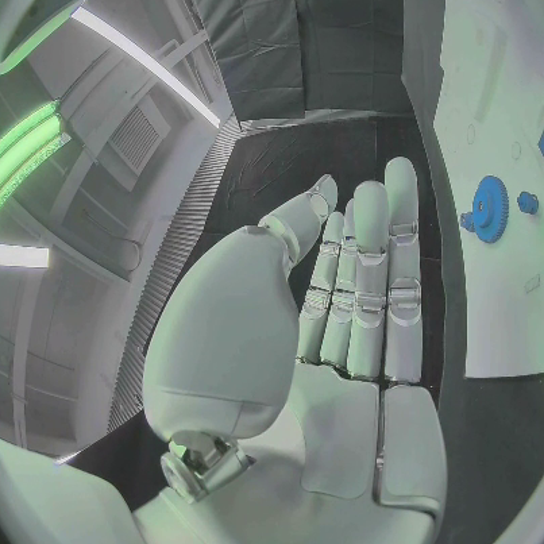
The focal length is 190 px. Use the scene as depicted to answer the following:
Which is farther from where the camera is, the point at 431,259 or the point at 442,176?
the point at 431,259

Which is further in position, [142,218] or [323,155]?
[142,218]

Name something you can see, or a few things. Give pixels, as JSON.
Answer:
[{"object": "gear", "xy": [489, 208]}]

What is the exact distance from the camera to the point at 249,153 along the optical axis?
120.0 centimetres

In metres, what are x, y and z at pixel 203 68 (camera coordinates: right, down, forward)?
(-0.953, -2.124, 1.741)

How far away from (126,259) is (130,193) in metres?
0.500

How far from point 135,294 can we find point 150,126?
1.234 m

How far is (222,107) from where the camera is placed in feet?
6.056

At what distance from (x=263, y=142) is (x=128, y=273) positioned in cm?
136.1

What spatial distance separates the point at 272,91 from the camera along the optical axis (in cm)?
101.6

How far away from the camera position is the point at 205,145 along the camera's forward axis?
1538mm

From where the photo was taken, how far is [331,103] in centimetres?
98.3

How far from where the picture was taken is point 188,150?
1.604 meters

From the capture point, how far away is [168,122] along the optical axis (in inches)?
58.30

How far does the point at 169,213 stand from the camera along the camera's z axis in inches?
52.62

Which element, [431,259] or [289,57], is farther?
[289,57]

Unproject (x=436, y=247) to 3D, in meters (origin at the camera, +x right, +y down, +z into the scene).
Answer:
(0.676, -0.069, 0.567)

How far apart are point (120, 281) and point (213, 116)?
1437 millimetres
